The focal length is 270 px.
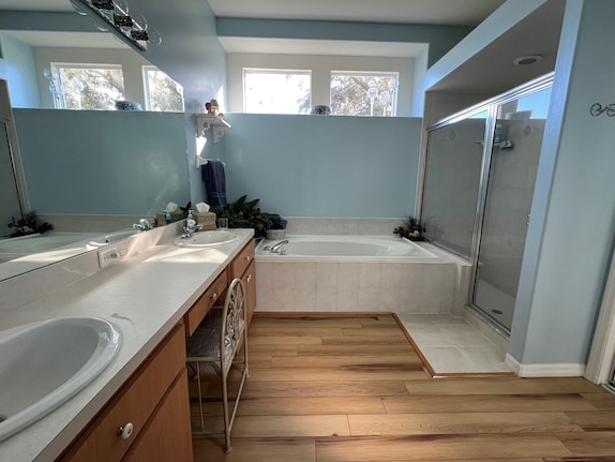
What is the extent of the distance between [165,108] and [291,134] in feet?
5.15

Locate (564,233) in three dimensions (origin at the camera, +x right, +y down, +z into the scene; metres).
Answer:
(1.44, 0.01, 1.52)

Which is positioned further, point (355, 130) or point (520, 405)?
point (355, 130)

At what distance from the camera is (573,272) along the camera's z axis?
1.56 metres

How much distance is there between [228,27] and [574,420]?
13.1 ft

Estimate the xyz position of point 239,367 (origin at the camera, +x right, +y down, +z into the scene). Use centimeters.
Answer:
(-44, 89, 179)

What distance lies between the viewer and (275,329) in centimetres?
223

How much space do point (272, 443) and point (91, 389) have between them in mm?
1021

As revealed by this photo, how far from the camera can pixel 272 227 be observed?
122 inches

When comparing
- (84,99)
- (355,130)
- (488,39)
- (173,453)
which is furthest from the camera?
(355,130)

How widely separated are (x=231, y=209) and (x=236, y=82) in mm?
1517

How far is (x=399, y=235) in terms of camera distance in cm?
331

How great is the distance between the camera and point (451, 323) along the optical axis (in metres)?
2.34

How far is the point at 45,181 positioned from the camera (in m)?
1.06

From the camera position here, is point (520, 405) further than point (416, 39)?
No

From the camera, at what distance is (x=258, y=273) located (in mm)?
2433

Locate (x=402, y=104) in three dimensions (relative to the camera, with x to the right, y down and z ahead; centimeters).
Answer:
(114, -151, 326)

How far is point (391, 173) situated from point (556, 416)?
2.48m

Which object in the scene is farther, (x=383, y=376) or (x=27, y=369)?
(x=383, y=376)

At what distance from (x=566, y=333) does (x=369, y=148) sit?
7.80 feet

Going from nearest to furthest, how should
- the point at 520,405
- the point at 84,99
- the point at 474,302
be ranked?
the point at 84,99 < the point at 520,405 < the point at 474,302

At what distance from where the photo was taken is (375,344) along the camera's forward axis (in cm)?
203

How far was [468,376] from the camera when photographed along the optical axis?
1.69 m
